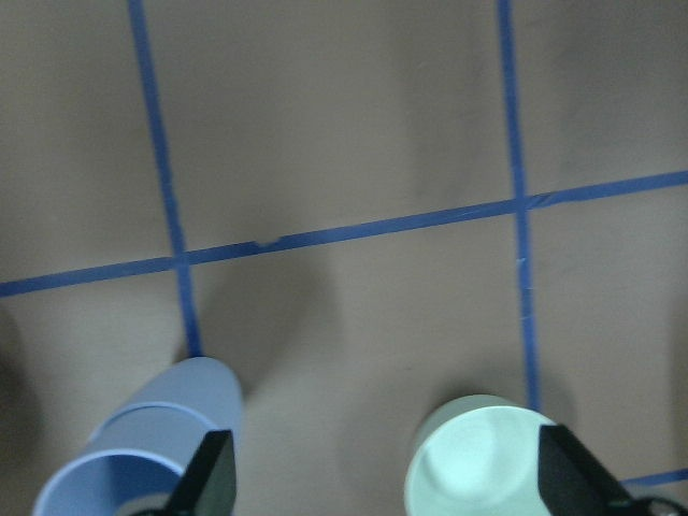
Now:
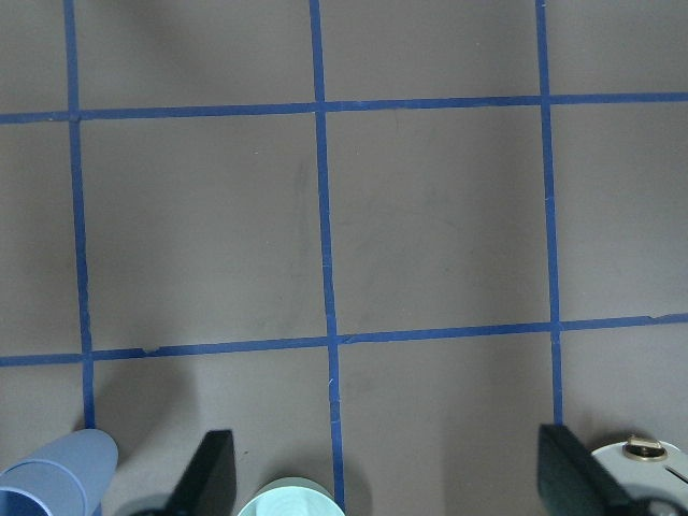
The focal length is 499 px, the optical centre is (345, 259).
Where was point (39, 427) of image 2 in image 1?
[129, 361]
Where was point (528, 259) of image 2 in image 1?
out of view
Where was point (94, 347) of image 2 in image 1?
[189, 246]
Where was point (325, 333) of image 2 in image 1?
[509, 195]
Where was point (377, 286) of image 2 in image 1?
[583, 118]
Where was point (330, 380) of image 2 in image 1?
[520, 260]
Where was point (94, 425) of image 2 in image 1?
[201, 351]
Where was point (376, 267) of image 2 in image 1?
[581, 88]
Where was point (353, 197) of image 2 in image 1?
out of view
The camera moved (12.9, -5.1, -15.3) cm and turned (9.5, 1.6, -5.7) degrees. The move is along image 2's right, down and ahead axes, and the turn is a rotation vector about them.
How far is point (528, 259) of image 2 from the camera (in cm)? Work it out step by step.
Same point in image 1: out of view, so can't triangulate
Depth ≈ 52.7 cm
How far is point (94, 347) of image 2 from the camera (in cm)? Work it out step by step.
Same point in image 1: (189, 246)
Lens distortion: small
With the camera's turn undone = (189, 246) rotated by (-9.5, -1.6, 5.7) degrees = (170, 313)
Disparity in x = 170 - 94 = 76 px
Pixels from centre = 170 - 345 = -175 px
Depth = (focal length * move right - pixels from centre * move ahead) / disparity = (499 * 12.9 - (-175) * (-15.3)) / 76 = (6437.1 - 2677.5) / 76 = 3759.6 / 76 = 49.5 cm
